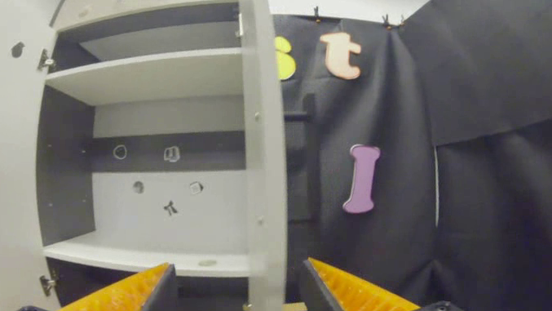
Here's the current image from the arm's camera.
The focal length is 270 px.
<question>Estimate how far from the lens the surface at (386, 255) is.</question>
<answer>100.5 cm</answer>
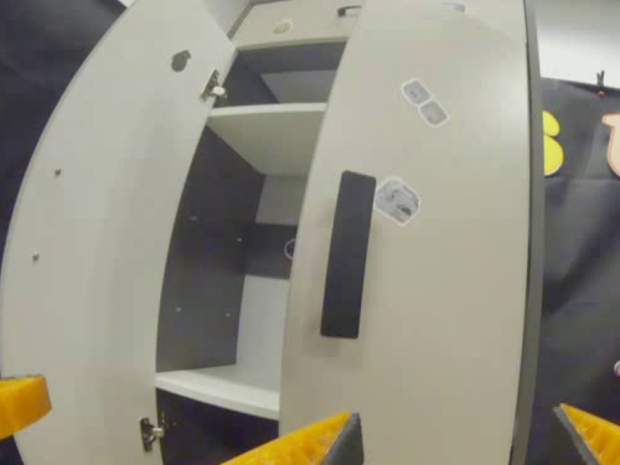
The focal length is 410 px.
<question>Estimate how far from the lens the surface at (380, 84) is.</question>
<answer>41.1 cm</answer>
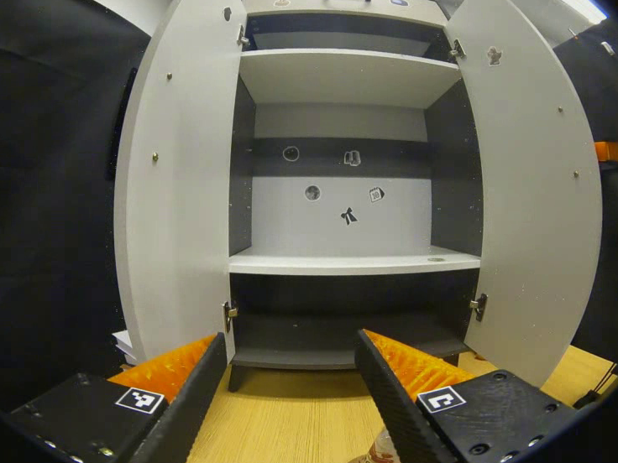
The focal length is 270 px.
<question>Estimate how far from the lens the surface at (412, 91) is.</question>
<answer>52.0 cm</answer>
